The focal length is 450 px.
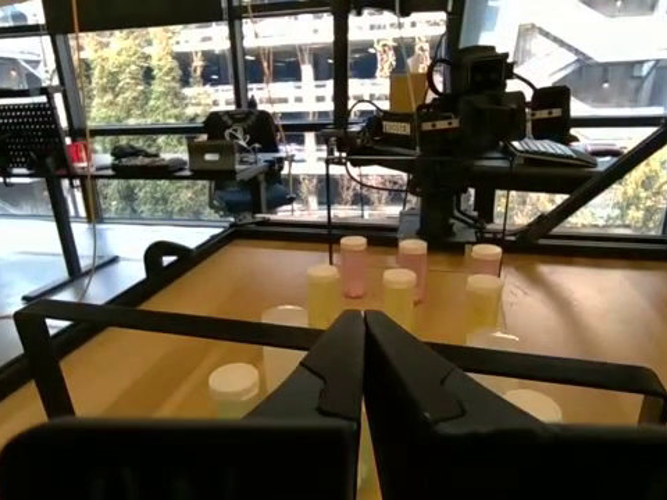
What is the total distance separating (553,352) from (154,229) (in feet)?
11.011

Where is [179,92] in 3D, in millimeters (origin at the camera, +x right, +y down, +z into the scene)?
(-1121, -1149, 3244)

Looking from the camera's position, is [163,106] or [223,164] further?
[163,106]

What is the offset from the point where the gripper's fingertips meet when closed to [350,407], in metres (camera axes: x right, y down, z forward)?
(-0.005, 0.001, -0.049)

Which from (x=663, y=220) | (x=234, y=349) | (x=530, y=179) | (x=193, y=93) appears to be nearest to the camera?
(x=234, y=349)

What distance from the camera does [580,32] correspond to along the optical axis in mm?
2369

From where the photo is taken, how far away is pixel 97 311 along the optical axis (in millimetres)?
164

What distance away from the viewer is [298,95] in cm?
316.4

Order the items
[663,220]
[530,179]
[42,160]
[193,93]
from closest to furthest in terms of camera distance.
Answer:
[663,220] → [530,179] → [42,160] → [193,93]

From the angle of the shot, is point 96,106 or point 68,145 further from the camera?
point 96,106

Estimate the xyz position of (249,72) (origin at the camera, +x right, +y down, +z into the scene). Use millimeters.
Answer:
(-598, -1255, 3174)

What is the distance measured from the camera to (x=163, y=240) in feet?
2.305

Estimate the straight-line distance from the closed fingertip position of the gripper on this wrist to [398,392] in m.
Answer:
0.038

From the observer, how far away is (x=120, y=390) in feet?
1.320

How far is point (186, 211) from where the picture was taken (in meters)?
3.405

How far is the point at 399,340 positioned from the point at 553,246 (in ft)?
2.340

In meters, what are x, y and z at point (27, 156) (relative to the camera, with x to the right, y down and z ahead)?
(-1.470, -0.450, 2.102)

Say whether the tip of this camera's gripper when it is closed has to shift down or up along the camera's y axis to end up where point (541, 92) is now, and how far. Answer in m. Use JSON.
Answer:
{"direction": "up", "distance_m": 0.218}

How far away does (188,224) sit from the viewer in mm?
3398

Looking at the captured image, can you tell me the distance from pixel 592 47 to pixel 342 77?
1.875m

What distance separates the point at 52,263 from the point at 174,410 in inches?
118.66

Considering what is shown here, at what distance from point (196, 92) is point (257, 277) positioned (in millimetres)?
2973

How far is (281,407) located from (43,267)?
329.4cm

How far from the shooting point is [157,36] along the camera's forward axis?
3147 millimetres

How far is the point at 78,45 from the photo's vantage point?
3.104m

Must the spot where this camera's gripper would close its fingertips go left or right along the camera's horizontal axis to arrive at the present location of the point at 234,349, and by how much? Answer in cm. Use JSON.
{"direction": "left", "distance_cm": 11.1}
